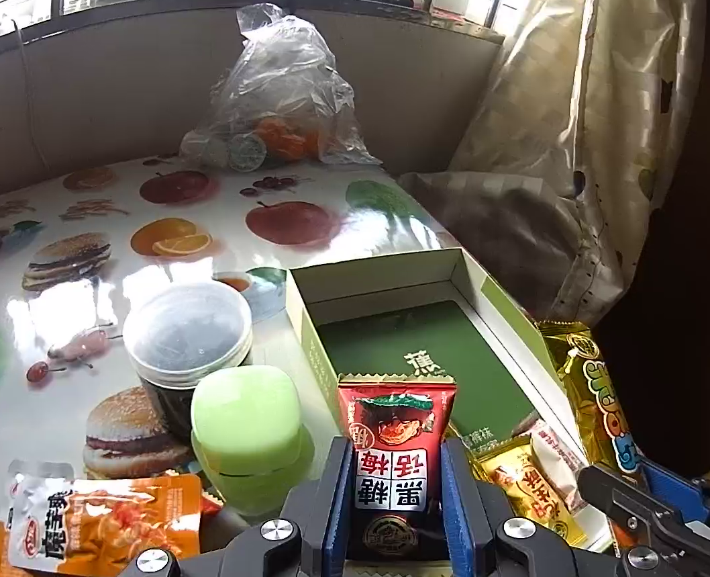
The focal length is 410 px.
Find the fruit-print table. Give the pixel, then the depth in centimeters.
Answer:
(60, 271), 30.3 centimeters

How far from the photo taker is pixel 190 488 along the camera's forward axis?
16.6cm

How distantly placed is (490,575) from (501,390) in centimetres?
22.0

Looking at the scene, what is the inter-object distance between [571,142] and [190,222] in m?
0.550

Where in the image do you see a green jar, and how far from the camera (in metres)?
(248, 432), 0.154 metres

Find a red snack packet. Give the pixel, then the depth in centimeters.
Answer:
(396, 432), 11.6 centimeters

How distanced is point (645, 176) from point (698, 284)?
281mm

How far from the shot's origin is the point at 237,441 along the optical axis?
0.151 meters

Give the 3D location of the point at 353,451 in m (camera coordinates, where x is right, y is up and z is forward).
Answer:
(-0.001, -0.046, 0.112)

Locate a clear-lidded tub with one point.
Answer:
(188, 338)

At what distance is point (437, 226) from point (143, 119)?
425 millimetres

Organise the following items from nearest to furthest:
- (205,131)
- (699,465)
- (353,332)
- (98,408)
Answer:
(98,408) < (353,332) < (205,131) < (699,465)

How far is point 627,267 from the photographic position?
1.886 feet

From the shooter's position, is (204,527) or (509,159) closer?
(204,527)

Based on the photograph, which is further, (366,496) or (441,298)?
(441,298)

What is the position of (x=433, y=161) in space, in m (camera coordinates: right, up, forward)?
(0.143, 0.242, 0.745)

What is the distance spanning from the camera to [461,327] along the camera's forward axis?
30.9 centimetres

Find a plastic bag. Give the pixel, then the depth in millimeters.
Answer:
(282, 97), 428 millimeters

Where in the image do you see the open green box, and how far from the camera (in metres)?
(389, 278), 0.317 metres

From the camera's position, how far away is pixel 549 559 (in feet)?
0.192

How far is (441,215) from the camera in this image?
2.160ft

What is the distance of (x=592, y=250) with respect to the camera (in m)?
0.582

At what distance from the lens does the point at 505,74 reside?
622mm
